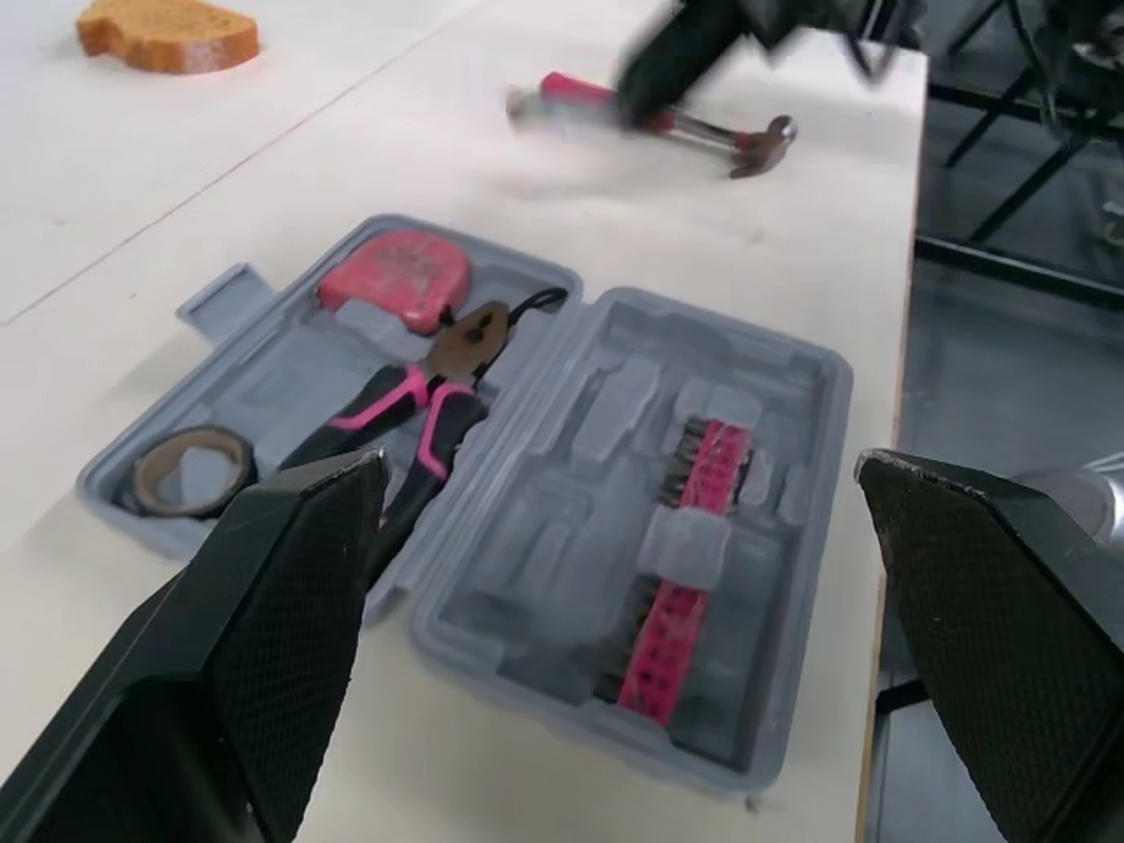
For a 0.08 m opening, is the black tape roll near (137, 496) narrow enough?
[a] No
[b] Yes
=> [b]
